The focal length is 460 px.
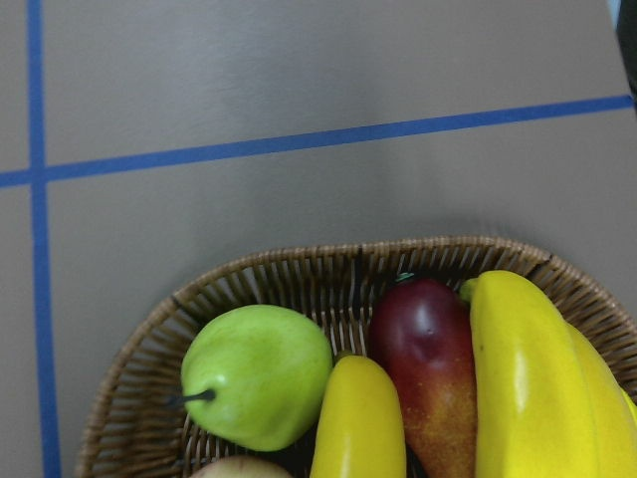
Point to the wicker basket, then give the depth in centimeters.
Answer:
[300,266], 24.2 centimeters

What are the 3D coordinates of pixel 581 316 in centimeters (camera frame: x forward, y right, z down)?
(24.8, 14.2, 4.3)

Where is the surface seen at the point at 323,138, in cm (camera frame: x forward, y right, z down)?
(29.9, 0.3, -6.4)

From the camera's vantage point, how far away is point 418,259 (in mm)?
248

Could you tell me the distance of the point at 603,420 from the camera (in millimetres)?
170

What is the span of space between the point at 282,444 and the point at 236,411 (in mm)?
29

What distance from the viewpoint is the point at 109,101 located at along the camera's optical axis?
11.92 inches

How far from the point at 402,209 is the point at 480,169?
58 millimetres

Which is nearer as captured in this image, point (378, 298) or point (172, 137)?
point (378, 298)

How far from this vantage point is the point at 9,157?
0.968ft

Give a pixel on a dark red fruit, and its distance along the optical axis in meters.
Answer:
(427, 363), 0.205 meters

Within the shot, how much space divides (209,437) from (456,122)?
0.244m

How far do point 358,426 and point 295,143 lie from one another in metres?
0.182

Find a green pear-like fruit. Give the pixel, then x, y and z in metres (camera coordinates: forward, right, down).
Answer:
(258,373), at (0.205, -0.027, 0.061)

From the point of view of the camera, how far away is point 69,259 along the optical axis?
28.3 cm

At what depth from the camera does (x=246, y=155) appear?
29.7 centimetres

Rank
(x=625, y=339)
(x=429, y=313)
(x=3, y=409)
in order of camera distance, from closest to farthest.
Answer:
(x=429, y=313)
(x=625, y=339)
(x=3, y=409)

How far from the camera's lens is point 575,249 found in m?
0.285

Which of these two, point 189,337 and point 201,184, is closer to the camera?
point 189,337

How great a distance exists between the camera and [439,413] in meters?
0.199
